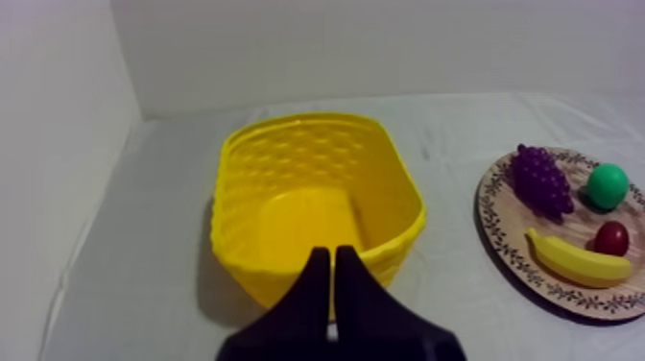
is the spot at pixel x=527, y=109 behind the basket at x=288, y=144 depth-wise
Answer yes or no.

Yes

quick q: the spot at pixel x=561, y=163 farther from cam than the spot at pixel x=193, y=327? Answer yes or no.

Yes

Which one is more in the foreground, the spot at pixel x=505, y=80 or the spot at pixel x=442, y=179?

spot at pixel x=442, y=179

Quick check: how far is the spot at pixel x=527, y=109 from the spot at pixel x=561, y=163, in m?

0.190

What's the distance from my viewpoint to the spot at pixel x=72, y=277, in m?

0.414

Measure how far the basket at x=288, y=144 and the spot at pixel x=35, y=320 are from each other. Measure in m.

0.406

